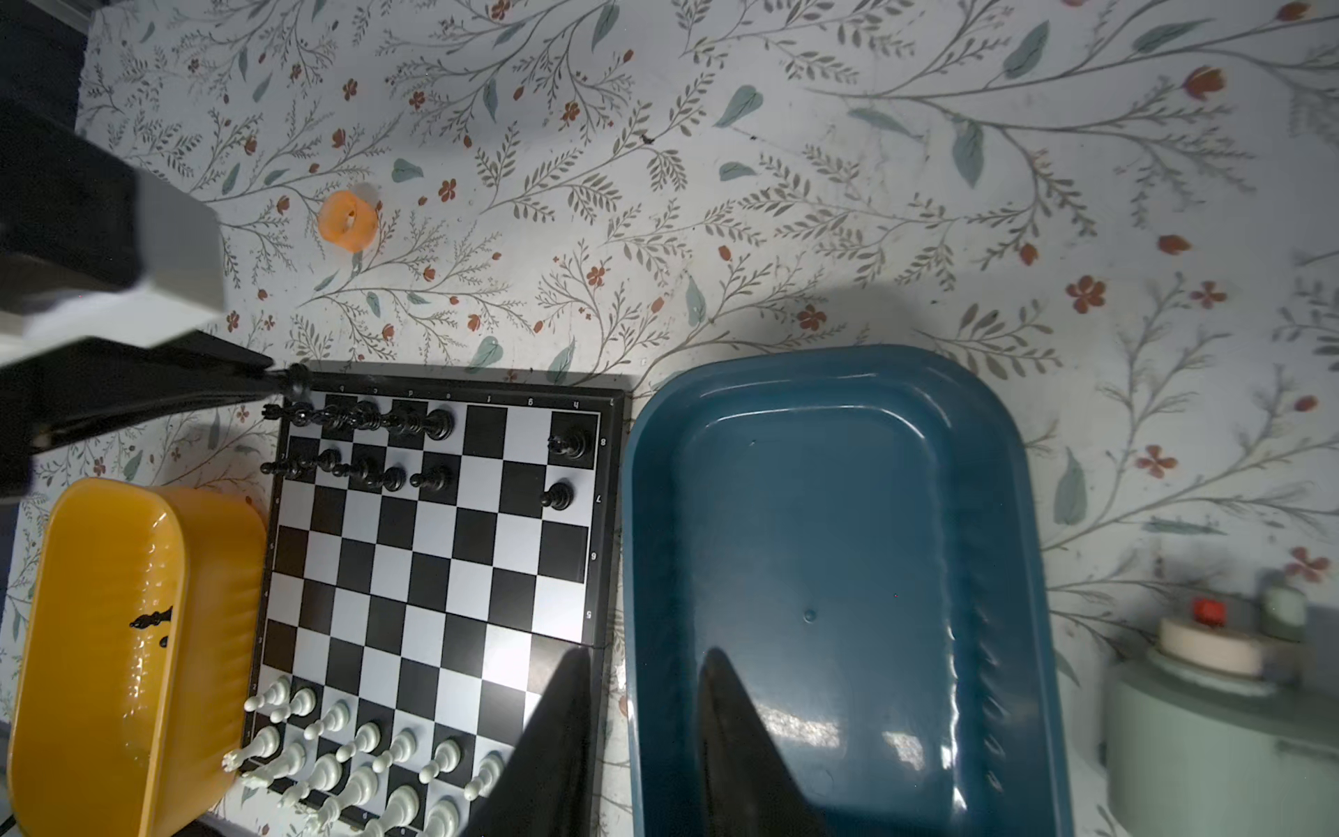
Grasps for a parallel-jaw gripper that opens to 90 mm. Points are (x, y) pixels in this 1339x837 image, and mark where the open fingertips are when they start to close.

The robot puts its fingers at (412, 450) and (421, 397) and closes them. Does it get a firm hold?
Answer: Yes

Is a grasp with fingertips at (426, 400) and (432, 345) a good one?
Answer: No

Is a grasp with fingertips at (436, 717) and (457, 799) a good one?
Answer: Yes

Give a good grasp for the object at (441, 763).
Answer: [[433, 797], [459, 718]]

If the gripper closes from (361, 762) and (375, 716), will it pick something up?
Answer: Yes

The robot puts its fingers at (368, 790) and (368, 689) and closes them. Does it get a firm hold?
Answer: No

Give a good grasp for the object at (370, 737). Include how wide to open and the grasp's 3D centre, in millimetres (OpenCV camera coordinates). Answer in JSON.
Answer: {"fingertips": [[355, 718], [377, 757]], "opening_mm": 28, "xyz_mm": [-183, 203, 307]}

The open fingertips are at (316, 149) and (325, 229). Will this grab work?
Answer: No

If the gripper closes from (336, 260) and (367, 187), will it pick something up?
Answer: Yes

